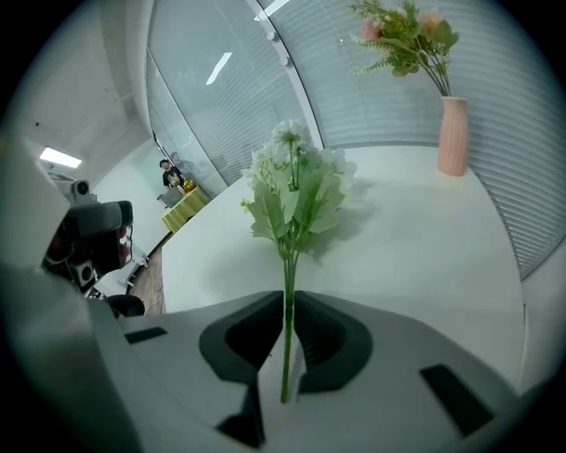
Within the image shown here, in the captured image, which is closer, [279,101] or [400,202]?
[400,202]

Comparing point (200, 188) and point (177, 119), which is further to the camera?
point (200, 188)

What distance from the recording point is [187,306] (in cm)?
16.4

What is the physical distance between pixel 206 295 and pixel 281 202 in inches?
7.04

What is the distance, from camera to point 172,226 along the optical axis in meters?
1.56

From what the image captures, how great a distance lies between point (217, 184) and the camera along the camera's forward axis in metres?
1.46

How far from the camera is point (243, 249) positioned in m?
0.22

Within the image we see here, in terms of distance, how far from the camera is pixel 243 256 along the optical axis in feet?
0.68

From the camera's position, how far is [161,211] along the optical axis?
101.03 inches

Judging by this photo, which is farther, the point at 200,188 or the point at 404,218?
the point at 200,188

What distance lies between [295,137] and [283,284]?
0.17 meters

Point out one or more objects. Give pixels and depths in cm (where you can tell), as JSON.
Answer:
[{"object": "flowers", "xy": [295, 186], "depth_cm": 13.8}, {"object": "vase", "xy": [453, 133]}, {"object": "table", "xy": [424, 239]}]

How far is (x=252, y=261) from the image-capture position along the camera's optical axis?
192 millimetres

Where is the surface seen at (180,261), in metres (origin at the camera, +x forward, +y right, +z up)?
(0.274, -0.257, -0.091)

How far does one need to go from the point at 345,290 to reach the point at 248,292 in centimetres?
11.2

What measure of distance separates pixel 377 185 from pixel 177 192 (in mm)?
2418

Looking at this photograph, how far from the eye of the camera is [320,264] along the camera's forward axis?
14.9 cm

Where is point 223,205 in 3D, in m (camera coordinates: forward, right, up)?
(0.432, -0.212, 0.065)
